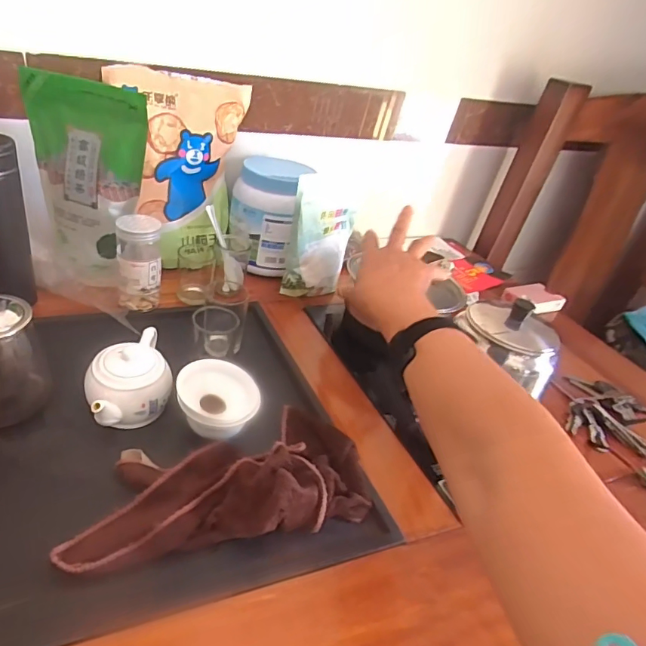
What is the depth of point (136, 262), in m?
0.579
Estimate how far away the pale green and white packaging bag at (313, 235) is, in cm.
66.1
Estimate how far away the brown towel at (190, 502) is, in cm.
42.1
